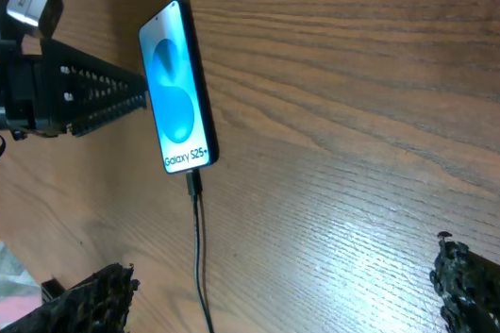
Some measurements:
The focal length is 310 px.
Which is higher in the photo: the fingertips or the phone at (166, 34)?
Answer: the phone at (166, 34)
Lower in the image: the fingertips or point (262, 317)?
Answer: point (262, 317)
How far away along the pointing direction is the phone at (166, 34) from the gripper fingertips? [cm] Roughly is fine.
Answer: 24cm
